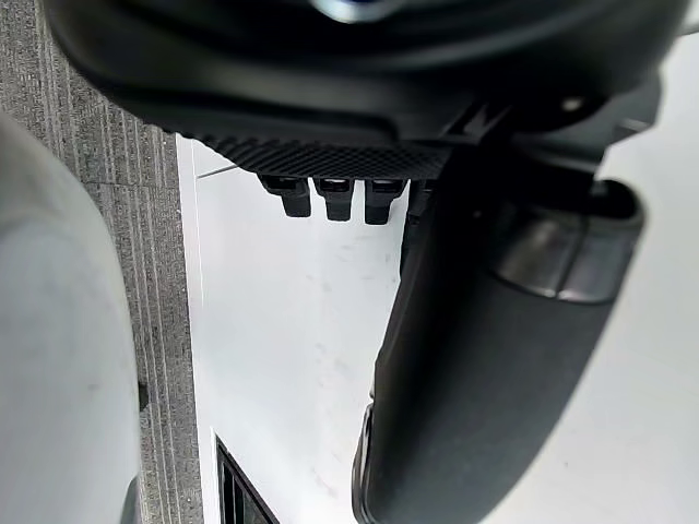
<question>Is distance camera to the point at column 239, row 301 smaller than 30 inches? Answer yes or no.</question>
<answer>yes</answer>
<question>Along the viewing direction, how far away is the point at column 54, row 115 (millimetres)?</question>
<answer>487 millimetres</answer>
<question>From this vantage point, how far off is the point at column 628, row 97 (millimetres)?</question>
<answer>45 millimetres</answer>
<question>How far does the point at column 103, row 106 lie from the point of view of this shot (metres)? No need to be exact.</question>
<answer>0.53 metres</answer>
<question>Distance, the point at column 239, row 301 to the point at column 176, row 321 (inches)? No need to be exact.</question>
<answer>13 inches</answer>
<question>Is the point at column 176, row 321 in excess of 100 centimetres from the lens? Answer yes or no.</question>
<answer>no</answer>
